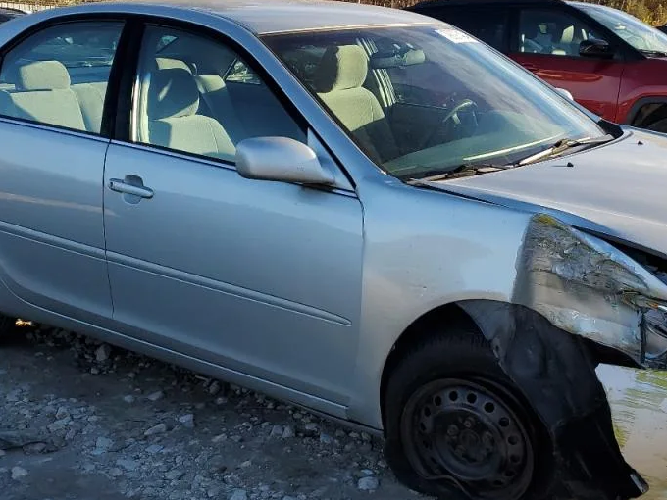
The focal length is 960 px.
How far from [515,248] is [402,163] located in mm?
633

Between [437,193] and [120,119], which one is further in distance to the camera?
[120,119]

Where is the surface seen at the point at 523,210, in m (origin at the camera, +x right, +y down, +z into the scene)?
(0.57, -0.12, 2.86)

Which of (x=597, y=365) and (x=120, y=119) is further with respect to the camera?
(x=120, y=119)

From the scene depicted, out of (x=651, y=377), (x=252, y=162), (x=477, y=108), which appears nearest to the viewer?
(x=651, y=377)

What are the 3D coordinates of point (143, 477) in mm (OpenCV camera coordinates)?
(-681, 822, 3469)

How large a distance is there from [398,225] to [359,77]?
89 centimetres

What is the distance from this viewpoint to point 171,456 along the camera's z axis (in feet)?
11.9

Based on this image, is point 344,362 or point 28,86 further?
point 28,86

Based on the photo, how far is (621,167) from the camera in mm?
3452

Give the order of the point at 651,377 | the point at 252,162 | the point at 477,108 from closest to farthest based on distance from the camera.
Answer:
the point at 651,377 < the point at 252,162 < the point at 477,108

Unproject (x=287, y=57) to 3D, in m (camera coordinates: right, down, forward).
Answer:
(-0.17, -0.71, 3.55)

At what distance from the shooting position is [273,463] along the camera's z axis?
3.54 metres

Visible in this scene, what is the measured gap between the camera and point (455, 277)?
9.51 ft

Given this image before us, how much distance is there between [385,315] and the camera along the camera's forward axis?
3.07 meters

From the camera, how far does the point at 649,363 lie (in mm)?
2610

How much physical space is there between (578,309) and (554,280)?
108 millimetres

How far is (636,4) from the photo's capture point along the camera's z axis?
149 feet

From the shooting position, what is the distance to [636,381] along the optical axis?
2610 millimetres

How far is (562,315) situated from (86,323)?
2175 mm

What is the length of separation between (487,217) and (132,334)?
1.68 metres

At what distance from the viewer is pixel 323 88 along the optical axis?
351 centimetres

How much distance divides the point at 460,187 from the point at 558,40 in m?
6.45
